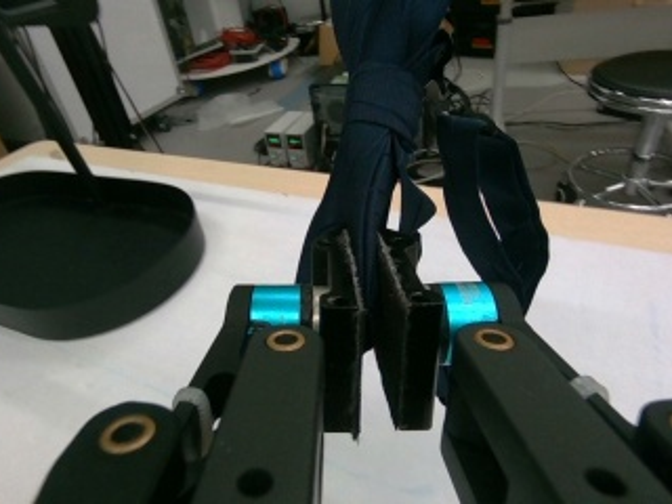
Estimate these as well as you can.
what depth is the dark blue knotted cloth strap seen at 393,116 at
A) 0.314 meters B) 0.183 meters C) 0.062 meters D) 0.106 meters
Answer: D
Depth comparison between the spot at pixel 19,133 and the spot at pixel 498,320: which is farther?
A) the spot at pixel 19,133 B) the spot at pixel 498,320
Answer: A
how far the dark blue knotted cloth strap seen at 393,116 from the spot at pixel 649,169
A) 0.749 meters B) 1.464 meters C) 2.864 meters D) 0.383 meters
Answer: B
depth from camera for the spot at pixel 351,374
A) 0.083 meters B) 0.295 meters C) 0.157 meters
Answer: A
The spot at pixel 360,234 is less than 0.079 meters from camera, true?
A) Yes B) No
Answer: B
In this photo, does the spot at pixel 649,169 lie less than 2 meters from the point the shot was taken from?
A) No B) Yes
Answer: B
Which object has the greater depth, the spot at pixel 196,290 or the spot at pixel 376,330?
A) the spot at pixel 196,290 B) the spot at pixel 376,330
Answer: A
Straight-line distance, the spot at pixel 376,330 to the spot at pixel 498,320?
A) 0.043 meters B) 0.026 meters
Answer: B
